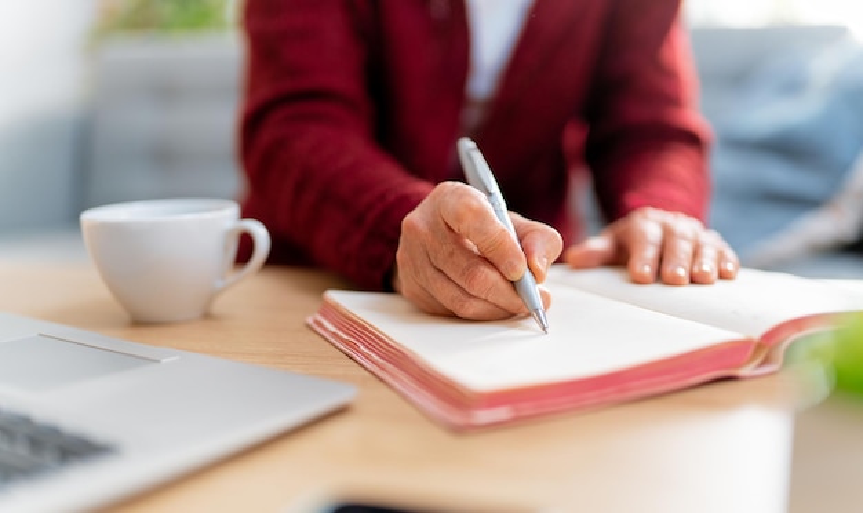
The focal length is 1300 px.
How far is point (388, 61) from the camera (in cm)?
107.3
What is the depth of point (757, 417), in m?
0.606
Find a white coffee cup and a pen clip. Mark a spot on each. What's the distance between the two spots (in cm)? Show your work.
White coffee cup: pixel (170, 254), depth ≈ 76.2 cm
Pen clip: pixel (476, 167), depth ≈ 78.0 cm
Difference across the image ≈ 18.8 cm
Depth difference = 78.0 - 76.2 = 1.8 cm
Total distance = √(difference across the image² + depth difference²) = √(18.8² + 1.8²) = 18.9 cm
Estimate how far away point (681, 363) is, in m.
0.635
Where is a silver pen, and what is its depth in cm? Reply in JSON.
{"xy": [498, 206], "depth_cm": 74.0}
